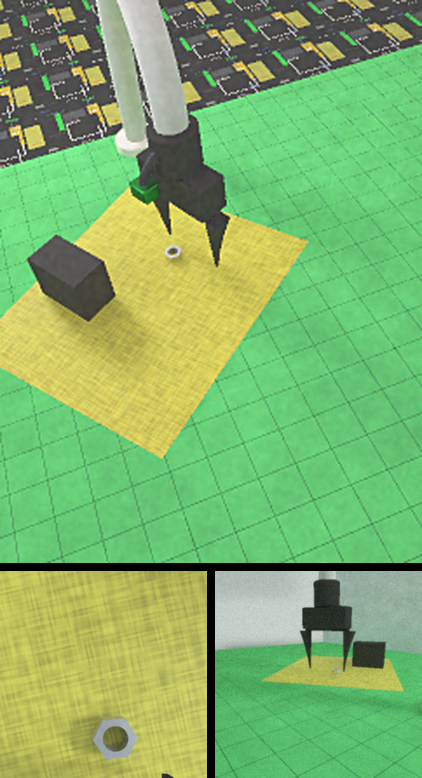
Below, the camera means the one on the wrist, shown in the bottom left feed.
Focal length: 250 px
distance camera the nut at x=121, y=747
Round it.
I'd say 17 cm.
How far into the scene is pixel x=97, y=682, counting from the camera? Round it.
Looks like 18 cm.
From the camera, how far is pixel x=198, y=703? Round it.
I'd say 19 cm.
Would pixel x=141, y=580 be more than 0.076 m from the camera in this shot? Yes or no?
yes
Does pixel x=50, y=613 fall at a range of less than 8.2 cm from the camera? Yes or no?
no
